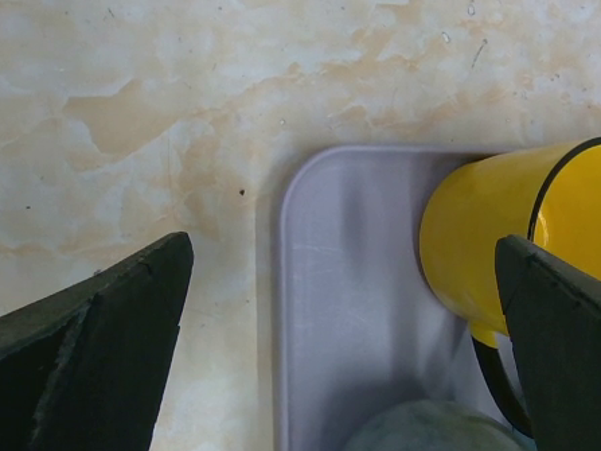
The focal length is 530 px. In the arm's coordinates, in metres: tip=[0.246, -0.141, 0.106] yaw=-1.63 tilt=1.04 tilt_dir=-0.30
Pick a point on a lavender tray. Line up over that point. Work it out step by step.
Lavender tray: pixel (347, 396)
Going straight down, the gripper lands at: (269, 247)
Error right in the picture ≈ 0.038 m
Error up in the picture ≈ -0.069 m
Picture right, in the arm's axes = (cos(yaw), sin(yaw)) = (cos(-1.63), sin(-1.63)) = (-0.059, -0.998)
Picture up, in the arm's axes = (-sin(yaw), cos(yaw)) = (0.998, -0.059)
Move = error right * picture right + error up * picture up = 0.038 * (-0.059, -0.998) + (-0.069) * (0.998, -0.059) = (-0.071, -0.034) m
New position = tip + move = (0.246, -0.141) + (-0.071, -0.034) = (0.175, -0.175) m
Length of the move = sqrt((-0.071)^2 + (-0.034)^2) = 0.079 m
Lined up before the move (within 0.02 m)? 0.079 >= 0.02, so no
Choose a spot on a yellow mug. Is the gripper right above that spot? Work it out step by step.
Yellow mug: pixel (562, 241)
Going straight down, the gripper lands at: (269, 247)
Error right in the picture ≈ 0.149 m
Error up in the picture ≈ 0.002 m
Picture right, in the arm's axes = (cos(yaw), sin(yaw)) = (cos(-1.63), sin(-1.63)) = (-0.059, -0.998)
Picture up, in the arm's axes = (-sin(yaw), cos(yaw)) = (0.998, -0.059)
Move = error right * picture right + error up * picture up = 0.149 * (-0.059, -0.998) + 0.002 * (0.998, -0.059) = (-0.007, -0.149) m
New position = tip + move = (0.246, -0.141) + (-0.007, -0.149) = (0.239, -0.290) m
Length of the move = sqrt((-0.007)^2 + (-0.149)^2) = 0.149 m
Lined up (within 0.02 m)? 0.149 >= 0.02, so no
